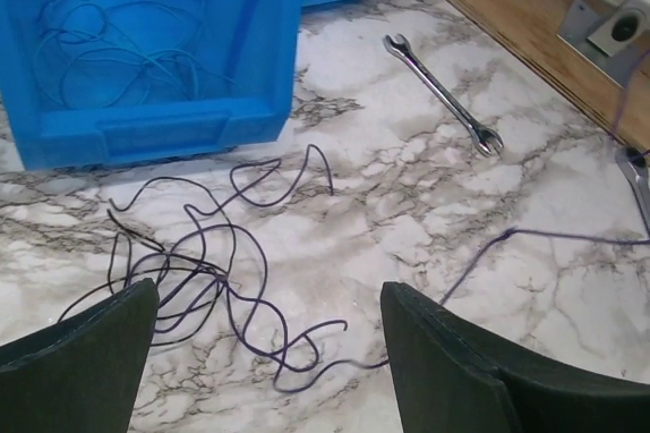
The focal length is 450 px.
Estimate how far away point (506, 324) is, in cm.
33.4
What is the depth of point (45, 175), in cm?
26.6
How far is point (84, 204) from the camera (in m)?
0.267
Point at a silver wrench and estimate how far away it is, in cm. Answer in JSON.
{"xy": [487, 142], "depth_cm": 40.6}
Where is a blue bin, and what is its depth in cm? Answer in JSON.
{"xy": [127, 62], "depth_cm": 30.8}
